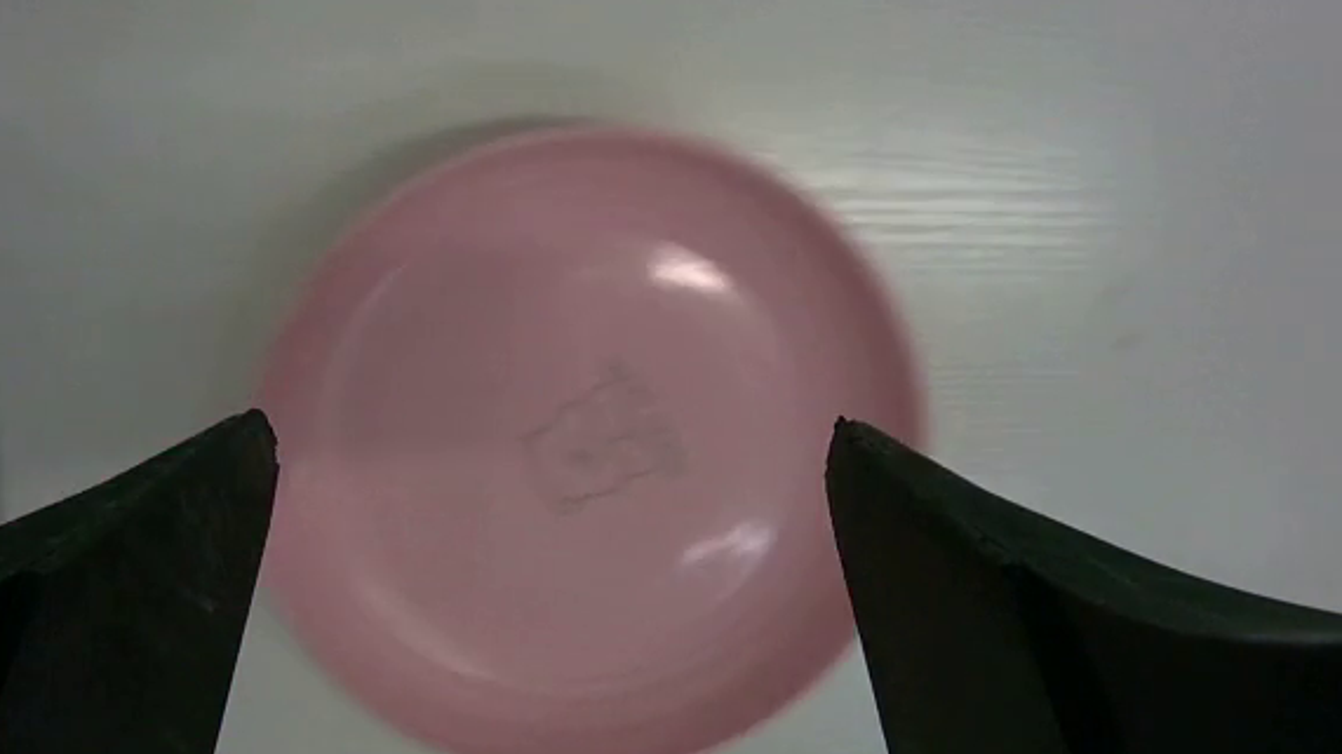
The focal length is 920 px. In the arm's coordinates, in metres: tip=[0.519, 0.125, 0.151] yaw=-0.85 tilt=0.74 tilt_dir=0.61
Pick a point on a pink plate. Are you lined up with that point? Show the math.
Pink plate: pixel (555, 388)
Where the gripper would land if lowered straight down: (529, 330)
Gap right in the image ≈ 0.008 m
Gap up in the image ≈ -0.019 m
Image right, in the arm's axes = (cos(yaw), sin(yaw)) = (cos(-0.85), sin(-0.85)) = (0.660, -0.751)
Image up, in the arm's axes = (-sin(yaw), cos(yaw)) = (0.751, 0.660)
Move = gap right · image right + gap up · image up = 0.008 · (0.660, -0.751) + (-0.019) · (0.751, 0.660) = (-0.009, -0.019) m
Target = tip + move = (0.519, 0.125) + (-0.009, -0.019) = (0.510, 0.106) m
Distance to move = √((-0.009)² + (-0.019)²) = 0.021 m
Lined up (within 0.02 m)? 0.021 ≥ 0.02, so no
